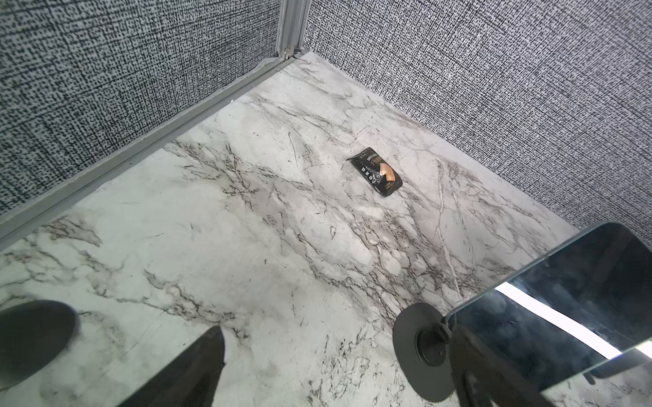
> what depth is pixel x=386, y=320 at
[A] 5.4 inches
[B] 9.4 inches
B
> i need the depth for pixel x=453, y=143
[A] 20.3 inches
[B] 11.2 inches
A
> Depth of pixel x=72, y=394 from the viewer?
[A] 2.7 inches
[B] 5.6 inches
B
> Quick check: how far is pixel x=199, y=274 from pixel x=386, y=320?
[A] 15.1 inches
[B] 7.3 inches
B
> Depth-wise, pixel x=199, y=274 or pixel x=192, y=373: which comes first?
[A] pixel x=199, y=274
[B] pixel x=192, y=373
B
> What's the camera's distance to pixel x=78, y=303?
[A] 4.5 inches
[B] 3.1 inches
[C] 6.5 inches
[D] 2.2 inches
C
